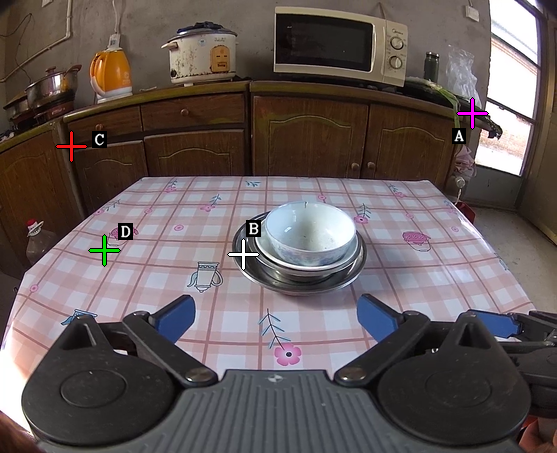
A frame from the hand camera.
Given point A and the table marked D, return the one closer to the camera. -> table marked D
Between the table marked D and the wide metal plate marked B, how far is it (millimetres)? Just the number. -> 273
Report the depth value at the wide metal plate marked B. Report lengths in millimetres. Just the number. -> 392
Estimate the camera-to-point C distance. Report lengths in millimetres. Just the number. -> 766
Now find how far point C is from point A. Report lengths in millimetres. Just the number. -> 1608
